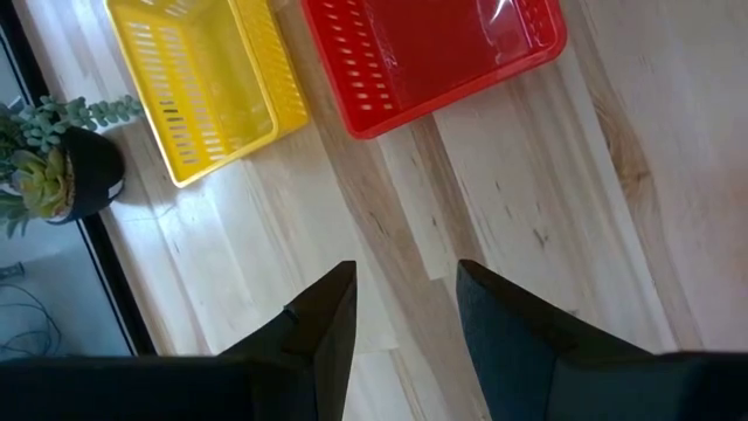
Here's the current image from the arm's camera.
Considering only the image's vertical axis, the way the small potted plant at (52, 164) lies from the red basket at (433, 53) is down.
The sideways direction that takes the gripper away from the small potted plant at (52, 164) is right.
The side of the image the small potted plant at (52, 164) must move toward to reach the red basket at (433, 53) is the right.
